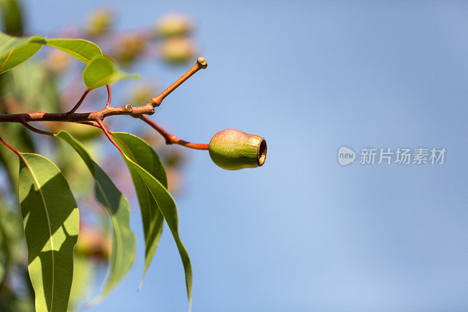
<question>I'd like to know the width of the green gum nut at (237, 150). (Unit: centimetres) Leave out the unit.</question>
<answer>2.0</answer>
<question>Work out how far the elongated leaf at (115, 215) is from the green gum nut at (237, 150). (Unit: centimetres) Leave out the unit.</question>
<answer>7.7</answer>
<question>Please, the length of the reddish stem at (172, 137)? (Unit: centimetres) Leave out the unit.</question>
<answer>3.7</answer>
<question>What's the depth of the elongated leaf at (115, 215) in this frame? (Unit: centimetres) Leave out the unit.</question>
<answer>34.3</answer>
